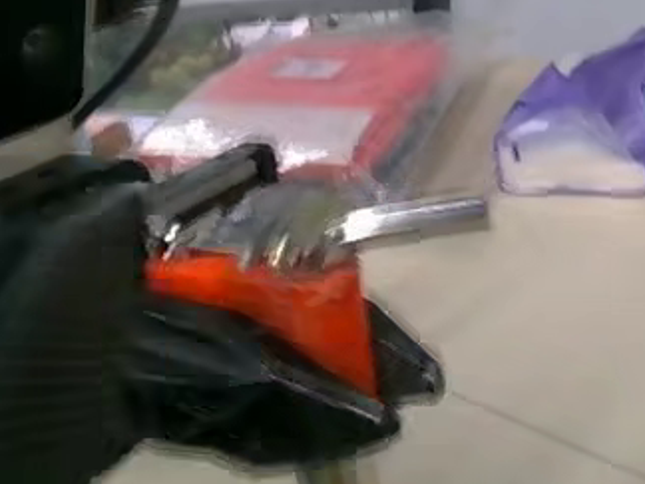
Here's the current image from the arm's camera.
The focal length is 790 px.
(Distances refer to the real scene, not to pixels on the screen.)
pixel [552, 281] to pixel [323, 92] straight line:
247mm.
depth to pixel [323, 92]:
564mm.
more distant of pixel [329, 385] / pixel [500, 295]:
Pixel [500, 295].
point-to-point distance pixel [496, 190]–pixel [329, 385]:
377mm.
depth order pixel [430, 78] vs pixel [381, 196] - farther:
Pixel [430, 78].
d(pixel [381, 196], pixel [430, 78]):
154mm.
